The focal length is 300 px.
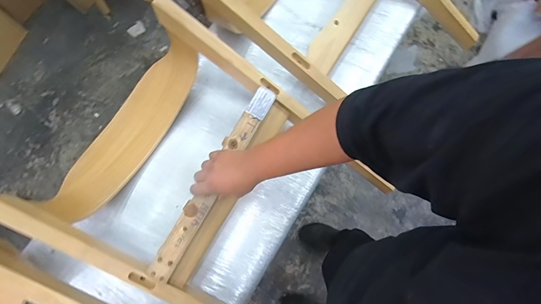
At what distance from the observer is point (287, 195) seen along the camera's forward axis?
0.750 metres

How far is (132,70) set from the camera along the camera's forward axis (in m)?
1.619

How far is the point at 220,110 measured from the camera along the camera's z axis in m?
0.803

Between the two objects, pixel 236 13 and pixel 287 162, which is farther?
pixel 236 13

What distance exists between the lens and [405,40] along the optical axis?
1676 millimetres

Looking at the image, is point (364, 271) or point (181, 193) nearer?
point (364, 271)

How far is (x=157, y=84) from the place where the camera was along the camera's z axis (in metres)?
0.772

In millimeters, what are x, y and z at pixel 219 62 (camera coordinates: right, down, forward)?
(-118, -207, 688)

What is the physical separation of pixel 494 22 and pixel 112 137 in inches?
75.88

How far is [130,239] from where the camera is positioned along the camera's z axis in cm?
70.1

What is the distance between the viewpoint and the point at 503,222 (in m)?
0.205

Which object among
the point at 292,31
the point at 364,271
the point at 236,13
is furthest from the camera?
the point at 292,31

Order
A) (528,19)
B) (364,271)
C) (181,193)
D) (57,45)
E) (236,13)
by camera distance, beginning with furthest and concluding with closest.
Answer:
1. (57,45)
2. (528,19)
3. (181,193)
4. (236,13)
5. (364,271)

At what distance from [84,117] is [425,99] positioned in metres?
1.687

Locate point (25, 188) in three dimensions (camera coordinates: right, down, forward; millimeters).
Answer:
(-1177, 176, 1431)

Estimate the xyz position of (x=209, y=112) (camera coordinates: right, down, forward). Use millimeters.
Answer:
(-166, -106, 801)

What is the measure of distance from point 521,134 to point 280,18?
0.825 metres

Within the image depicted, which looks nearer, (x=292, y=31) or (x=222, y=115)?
(x=222, y=115)

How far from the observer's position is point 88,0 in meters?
1.659

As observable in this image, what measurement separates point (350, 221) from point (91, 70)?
158.9 cm

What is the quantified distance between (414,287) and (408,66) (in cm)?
156.1

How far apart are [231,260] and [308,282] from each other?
30.02 inches

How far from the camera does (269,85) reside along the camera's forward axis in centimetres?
69.2
